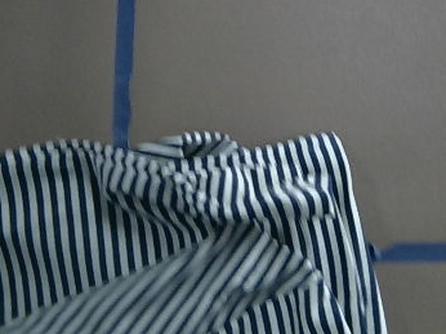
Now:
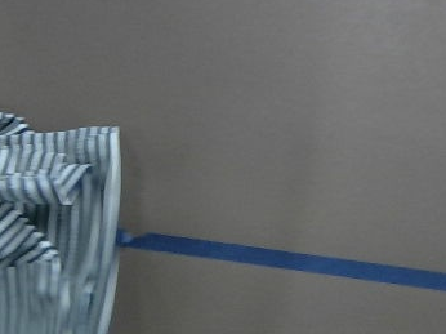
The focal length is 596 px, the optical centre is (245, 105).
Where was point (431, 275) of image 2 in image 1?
out of view
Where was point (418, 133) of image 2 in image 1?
out of view
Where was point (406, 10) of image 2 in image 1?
out of view
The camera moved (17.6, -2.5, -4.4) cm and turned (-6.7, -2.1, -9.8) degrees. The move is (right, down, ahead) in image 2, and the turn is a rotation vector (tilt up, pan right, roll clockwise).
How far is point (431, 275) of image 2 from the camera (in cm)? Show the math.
In image 1: out of view, so can't triangulate
Depth by eye ≈ 34.7 cm
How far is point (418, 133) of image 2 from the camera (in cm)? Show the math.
In image 1: out of view, so can't triangulate
Depth by eye ≈ 36.2 cm
